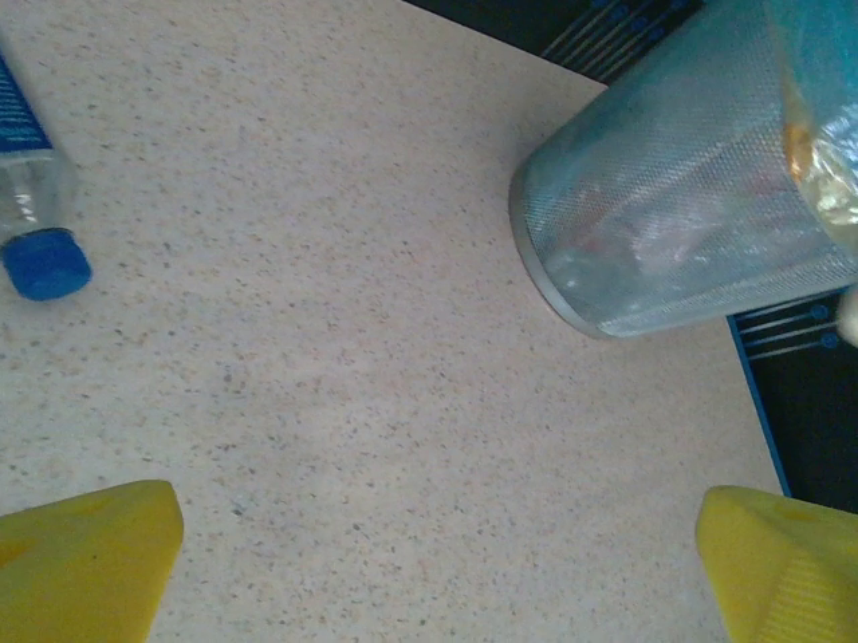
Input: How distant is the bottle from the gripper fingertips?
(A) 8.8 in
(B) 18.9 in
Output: A
